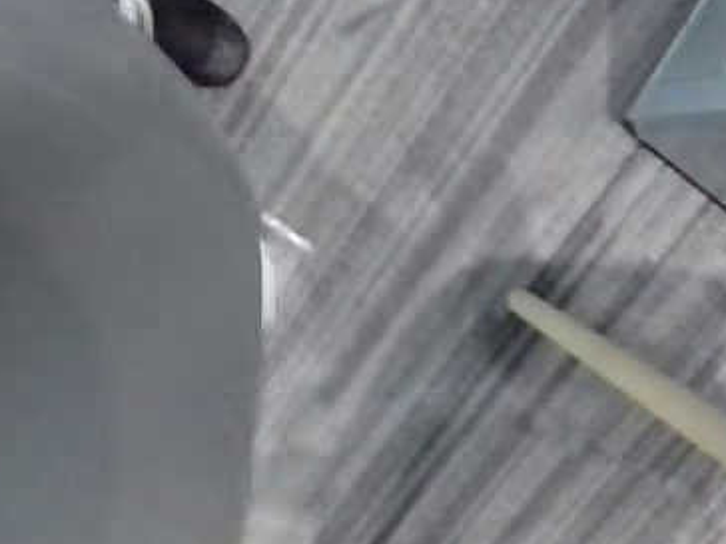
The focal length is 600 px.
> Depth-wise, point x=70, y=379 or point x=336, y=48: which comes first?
Point x=70, y=379.
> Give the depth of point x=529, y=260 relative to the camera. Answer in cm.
Approx. 68cm.
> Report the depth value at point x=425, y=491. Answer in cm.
Approx. 71cm.
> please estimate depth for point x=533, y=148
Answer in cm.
Approx. 67cm.
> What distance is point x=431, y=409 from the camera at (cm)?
Approx. 69cm.
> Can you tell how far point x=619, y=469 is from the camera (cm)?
Approx. 75cm.
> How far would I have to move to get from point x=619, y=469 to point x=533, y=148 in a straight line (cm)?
Approx. 40cm.
